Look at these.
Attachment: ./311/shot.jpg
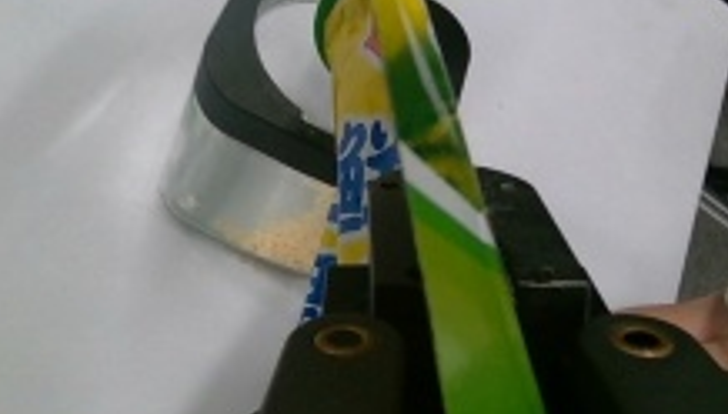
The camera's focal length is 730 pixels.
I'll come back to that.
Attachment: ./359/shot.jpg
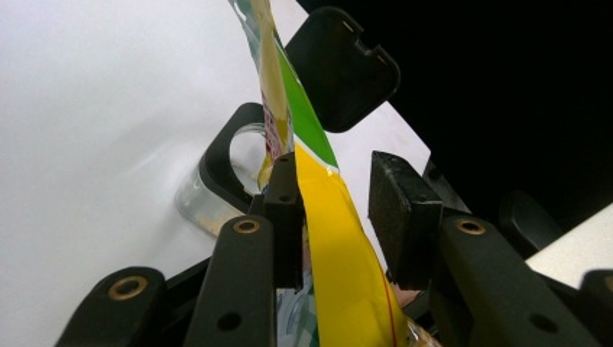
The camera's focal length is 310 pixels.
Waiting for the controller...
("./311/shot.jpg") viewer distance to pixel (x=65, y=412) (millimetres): 218
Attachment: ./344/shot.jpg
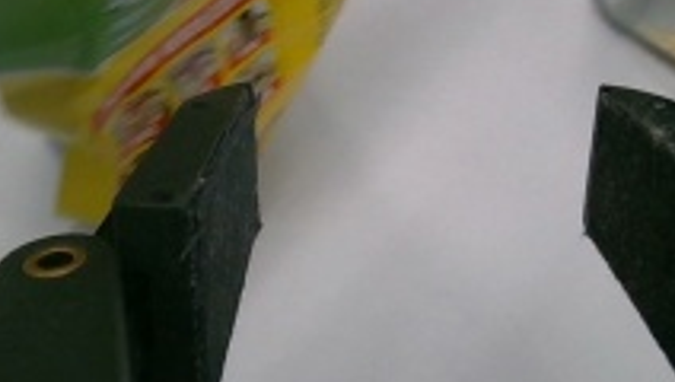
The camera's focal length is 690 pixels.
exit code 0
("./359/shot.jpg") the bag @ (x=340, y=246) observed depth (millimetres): 78
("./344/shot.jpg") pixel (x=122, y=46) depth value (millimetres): 130
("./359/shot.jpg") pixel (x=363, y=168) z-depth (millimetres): 390
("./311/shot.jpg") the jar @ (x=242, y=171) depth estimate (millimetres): 221
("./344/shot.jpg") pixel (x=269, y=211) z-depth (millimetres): 223
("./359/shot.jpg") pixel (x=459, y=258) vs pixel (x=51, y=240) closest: pixel (x=459, y=258)
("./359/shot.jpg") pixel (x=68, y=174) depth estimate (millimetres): 215
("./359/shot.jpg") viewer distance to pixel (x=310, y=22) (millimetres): 192
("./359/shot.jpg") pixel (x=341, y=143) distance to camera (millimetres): 385
